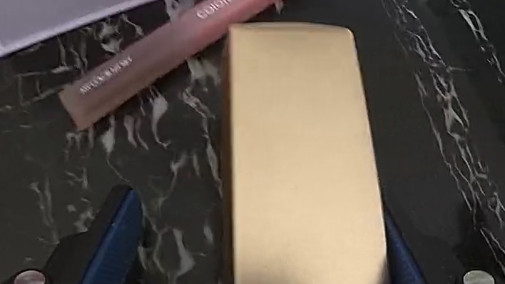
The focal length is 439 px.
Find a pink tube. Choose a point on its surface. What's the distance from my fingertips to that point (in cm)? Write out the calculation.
Where the fingertips would meet: at (247, 194), depth: about 13.1 cm
Pink tube: at (194, 33), depth: about 15.8 cm
Forward = object depth - fingertip depth = 15.8 - 13.1 = 2.7 cm
Right of the fingertips: about -1.9 cm
Down from the fingertips: about -5.2 cm
Total distance = sqrt(forward^2 + right^2 + down^2) = sqrt(2.7^2 + (-1.9)^2 + (-5.2)^2) = 6.2 cm
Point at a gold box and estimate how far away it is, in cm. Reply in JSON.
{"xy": [302, 211], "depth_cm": 9.6}
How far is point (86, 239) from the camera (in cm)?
8.9
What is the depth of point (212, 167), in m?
0.144
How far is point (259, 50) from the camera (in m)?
0.117
